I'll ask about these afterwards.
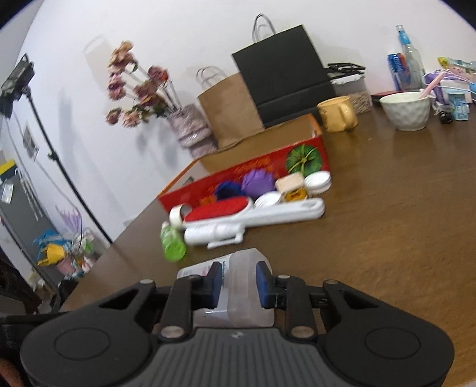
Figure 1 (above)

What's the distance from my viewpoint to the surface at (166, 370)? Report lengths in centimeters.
Approximately 4.0 centimeters
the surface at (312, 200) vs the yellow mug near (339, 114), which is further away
The yellow mug near (339, 114)
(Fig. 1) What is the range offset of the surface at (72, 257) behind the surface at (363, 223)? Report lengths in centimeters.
Approximately 142.6 centimeters
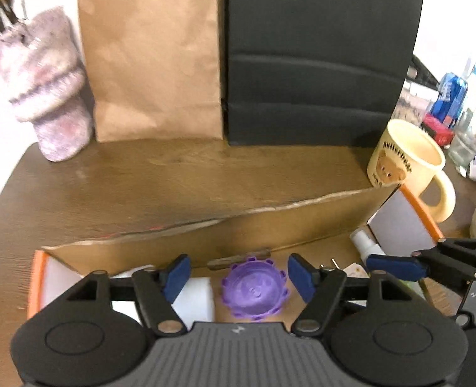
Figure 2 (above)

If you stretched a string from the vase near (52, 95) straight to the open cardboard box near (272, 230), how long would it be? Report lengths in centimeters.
Approximately 32.5 centimeters
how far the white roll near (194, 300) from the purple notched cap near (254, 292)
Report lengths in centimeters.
Approximately 5.0 centimeters
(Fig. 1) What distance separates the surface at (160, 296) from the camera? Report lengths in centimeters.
Approximately 8.5 centimeters
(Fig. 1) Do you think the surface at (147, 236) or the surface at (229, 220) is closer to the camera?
The surface at (229, 220)
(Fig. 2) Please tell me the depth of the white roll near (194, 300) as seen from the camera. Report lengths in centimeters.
Approximately 14.4 centimeters
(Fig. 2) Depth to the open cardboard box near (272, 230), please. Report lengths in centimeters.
Approximately 18.7 centimeters
